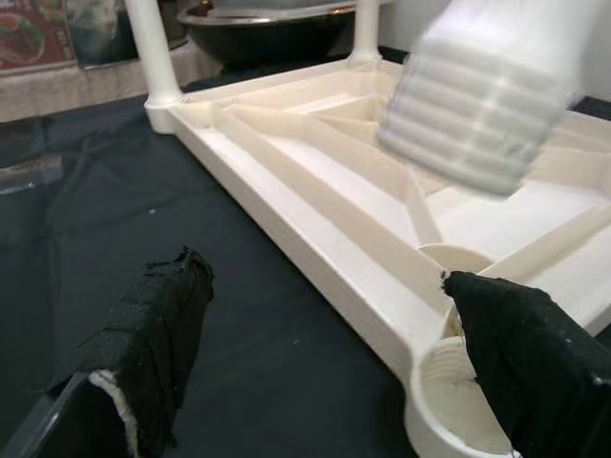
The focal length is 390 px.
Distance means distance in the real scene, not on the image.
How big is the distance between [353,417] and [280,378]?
0.137 ft

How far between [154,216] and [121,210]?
3.5 cm

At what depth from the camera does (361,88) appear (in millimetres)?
553

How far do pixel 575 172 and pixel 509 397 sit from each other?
0.322 meters

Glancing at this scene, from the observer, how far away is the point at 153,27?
43.4 cm

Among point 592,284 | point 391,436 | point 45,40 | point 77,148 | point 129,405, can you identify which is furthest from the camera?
point 45,40

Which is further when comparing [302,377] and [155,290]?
[302,377]

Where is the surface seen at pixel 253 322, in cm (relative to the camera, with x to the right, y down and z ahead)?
(-3.2, 5.5, 22.9)

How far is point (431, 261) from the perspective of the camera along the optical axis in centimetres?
22.3

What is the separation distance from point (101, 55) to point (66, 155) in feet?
1.676

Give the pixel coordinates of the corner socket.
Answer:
[457,413]

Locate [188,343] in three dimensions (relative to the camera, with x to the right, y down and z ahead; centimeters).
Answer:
(-2.5, 2.5, 8.2)

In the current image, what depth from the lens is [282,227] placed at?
26.6 centimetres

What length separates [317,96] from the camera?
54.0 centimetres

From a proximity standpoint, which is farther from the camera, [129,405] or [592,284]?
[592,284]

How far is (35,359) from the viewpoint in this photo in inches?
8.59

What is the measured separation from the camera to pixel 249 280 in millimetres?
258

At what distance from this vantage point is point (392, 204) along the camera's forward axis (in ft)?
1.064
